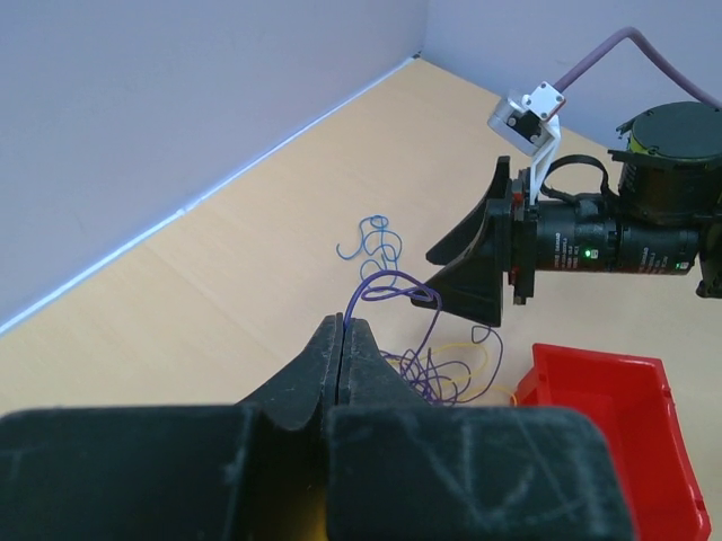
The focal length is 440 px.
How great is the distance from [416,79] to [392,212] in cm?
33.0

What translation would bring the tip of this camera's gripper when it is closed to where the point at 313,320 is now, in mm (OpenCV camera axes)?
(-52, 33, 347)

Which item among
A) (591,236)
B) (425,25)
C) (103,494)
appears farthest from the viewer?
(425,25)

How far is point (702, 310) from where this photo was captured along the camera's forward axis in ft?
1.760

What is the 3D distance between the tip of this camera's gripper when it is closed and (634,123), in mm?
233

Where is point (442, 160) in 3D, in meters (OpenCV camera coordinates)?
(0.118, -0.175, 0.663)

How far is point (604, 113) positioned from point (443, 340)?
1.618ft

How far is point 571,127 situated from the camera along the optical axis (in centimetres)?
74.9

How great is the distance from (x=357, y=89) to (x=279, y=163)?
217mm

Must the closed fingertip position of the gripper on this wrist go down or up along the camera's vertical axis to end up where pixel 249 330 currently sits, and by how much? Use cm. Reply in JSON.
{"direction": "down", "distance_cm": 4.3}

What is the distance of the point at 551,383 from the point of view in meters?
0.442

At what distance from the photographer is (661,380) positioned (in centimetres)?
39.6

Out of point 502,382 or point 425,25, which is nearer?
point 502,382

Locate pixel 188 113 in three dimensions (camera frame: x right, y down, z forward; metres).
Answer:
(-0.203, -0.190, 0.509)

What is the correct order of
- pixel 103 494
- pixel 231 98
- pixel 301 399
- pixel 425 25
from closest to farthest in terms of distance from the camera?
pixel 103 494 < pixel 301 399 < pixel 231 98 < pixel 425 25

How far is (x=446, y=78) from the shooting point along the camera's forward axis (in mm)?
791

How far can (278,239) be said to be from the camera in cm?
55.9

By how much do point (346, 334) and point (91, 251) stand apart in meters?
0.499

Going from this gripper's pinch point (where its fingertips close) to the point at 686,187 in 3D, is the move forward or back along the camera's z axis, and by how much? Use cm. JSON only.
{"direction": "forward", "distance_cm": 10.5}

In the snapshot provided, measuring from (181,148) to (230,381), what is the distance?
28.6cm

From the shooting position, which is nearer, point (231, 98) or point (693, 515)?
point (693, 515)

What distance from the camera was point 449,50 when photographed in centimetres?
80.7

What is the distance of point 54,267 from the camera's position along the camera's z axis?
482 millimetres

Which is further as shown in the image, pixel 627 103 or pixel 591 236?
pixel 627 103

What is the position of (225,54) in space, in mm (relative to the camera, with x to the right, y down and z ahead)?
(-160, -256, 503)

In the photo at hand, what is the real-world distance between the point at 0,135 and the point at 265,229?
274 millimetres

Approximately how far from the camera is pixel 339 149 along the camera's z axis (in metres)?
0.664
